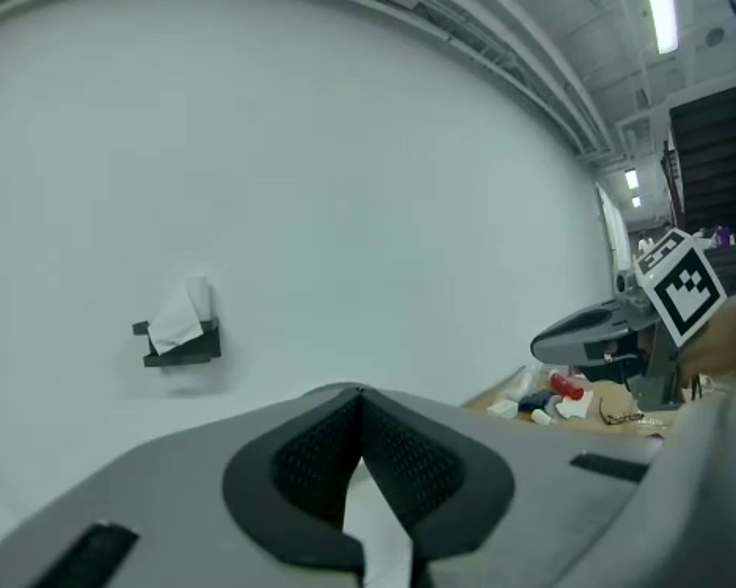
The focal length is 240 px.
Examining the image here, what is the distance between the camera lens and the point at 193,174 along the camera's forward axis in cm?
47.6

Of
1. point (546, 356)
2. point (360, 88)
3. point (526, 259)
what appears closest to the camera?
point (546, 356)

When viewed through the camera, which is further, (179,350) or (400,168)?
(400,168)

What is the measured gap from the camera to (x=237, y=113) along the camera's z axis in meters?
0.516

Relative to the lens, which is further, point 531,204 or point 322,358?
point 531,204

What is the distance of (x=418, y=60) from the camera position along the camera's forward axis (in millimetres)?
867

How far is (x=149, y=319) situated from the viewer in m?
0.437

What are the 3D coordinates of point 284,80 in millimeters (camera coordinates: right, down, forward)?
(-270, -696, 574)

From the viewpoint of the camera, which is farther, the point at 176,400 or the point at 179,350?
the point at 176,400

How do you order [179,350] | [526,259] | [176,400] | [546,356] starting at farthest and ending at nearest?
[526,259] > [176,400] > [179,350] > [546,356]

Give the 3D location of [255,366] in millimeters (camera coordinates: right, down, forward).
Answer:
(-285, 187, 559)

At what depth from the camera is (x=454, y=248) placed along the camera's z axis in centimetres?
89.0

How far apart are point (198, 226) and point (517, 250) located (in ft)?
4.483

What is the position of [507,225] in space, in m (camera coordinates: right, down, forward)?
(0.724, -0.347, 1.093)

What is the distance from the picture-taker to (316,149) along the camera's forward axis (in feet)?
2.073

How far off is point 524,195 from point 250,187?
1476 millimetres

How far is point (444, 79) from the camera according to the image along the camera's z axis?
0.948 m

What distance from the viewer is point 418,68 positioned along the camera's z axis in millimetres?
859

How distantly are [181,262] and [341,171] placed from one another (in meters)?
0.517

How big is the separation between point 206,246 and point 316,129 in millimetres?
485

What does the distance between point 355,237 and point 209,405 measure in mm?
607

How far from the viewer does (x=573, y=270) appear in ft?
5.272

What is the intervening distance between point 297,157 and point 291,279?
0.360 meters
